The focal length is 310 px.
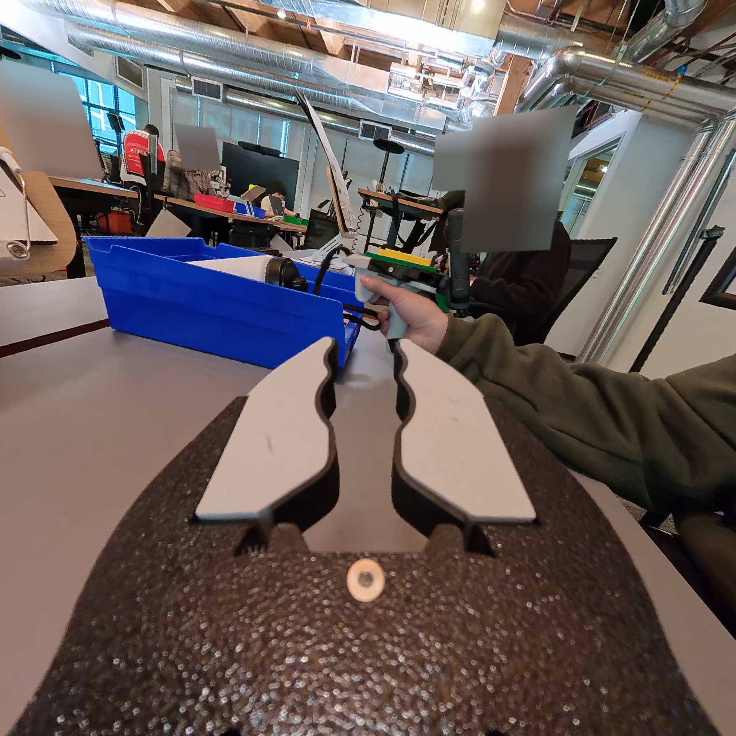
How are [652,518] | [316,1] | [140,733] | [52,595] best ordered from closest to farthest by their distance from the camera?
[140,733], [52,595], [652,518], [316,1]

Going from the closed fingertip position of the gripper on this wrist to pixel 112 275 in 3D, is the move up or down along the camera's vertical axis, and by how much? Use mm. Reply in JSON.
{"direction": "up", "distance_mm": 90}

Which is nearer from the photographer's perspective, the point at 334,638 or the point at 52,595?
the point at 334,638

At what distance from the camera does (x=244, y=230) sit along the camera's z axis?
3.217 meters

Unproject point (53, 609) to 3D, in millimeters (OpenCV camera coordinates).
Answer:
(-134, 103, 132)

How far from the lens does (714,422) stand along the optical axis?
30.7 cm

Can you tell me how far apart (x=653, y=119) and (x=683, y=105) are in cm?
37.2

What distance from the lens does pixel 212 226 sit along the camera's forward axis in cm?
314.6

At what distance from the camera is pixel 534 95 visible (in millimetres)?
3032

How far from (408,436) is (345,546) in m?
0.143

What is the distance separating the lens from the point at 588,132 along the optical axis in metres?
3.966

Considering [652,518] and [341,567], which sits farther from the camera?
[652,518]

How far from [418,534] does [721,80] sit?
4987 millimetres

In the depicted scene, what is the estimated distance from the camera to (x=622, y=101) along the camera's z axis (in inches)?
107.57

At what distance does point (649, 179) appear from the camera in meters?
3.139

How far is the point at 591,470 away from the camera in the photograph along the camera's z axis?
340mm

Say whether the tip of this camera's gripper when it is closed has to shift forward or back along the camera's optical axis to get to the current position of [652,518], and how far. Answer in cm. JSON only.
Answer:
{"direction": "forward", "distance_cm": 20.9}

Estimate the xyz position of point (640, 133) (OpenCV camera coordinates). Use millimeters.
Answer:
(2671, -2299, 3029)

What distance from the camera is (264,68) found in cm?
487.7

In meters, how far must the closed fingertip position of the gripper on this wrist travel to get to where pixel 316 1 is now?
4.177

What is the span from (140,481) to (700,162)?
4.462m

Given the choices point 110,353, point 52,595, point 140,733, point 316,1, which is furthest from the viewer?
point 316,1

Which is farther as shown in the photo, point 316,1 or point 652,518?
point 316,1

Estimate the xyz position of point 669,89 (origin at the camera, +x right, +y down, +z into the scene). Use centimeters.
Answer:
(247.8, -228.9, 254.1)

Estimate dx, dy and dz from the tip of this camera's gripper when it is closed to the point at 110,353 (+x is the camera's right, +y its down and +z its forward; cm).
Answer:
(-27.1, -0.5, 18.2)

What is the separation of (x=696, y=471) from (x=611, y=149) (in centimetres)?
493.9

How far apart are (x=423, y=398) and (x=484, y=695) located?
0.062 meters
